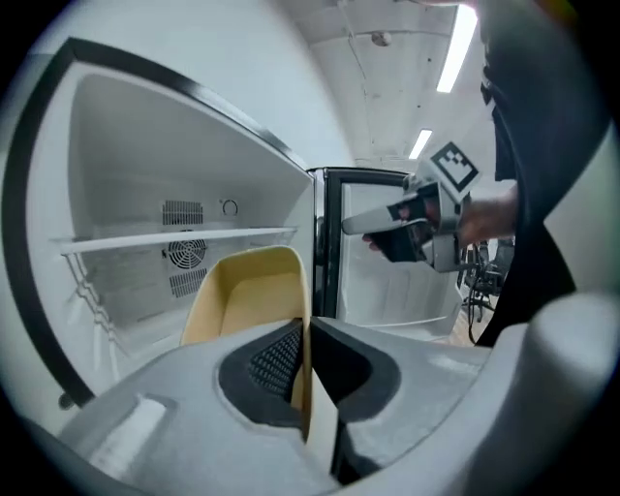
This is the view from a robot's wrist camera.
nearer the camera, the surface at (329, 240) or the surface at (208, 163): The surface at (208, 163).
Euclidean the surface at (173, 224)–the surface at (247, 188): 19.2 centimetres.
sensor-to-surface at (247, 188) distance: 34.4 centimetres.
distance between the surface at (363, 141) and the surface at (329, 240): 372.5 centimetres.
the surface at (183, 176) depth (from camera): 20.9 centimetres.
distance the surface at (208, 163) to the surface at (339, 142): 221.1 centimetres.
